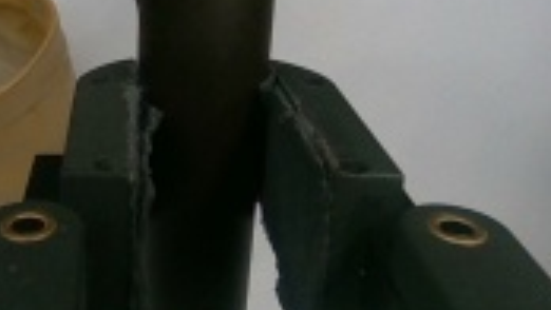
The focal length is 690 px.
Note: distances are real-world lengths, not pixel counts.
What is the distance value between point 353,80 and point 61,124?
135 mm

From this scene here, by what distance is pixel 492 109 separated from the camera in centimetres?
31.9

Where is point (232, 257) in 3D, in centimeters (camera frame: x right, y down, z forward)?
(-0.7, 1.4, 10.1)

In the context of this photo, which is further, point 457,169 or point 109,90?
point 457,169

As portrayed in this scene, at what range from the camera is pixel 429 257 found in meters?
0.07

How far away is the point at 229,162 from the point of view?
9.5 cm

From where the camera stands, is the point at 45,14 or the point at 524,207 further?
the point at 524,207

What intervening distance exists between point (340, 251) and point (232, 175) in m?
0.02

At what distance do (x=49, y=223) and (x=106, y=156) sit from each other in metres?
0.01

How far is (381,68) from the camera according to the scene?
0.33 meters

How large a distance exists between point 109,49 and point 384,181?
26.4 centimetres

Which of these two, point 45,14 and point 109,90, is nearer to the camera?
point 109,90

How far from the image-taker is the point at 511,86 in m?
0.33

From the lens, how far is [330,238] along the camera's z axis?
0.08 m

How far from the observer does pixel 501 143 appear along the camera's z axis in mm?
310

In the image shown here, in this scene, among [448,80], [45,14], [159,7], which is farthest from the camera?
[448,80]

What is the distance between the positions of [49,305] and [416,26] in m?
0.30

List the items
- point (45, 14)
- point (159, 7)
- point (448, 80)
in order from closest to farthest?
point (159, 7) < point (45, 14) < point (448, 80)

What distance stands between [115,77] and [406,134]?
0.23 m

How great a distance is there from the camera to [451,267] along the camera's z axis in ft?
0.23

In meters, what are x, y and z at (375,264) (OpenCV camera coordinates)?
(0.010, 0.012, 0.081)

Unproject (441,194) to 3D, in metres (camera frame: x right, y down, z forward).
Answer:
(0.064, 0.015, 0.295)

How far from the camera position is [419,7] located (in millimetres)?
347
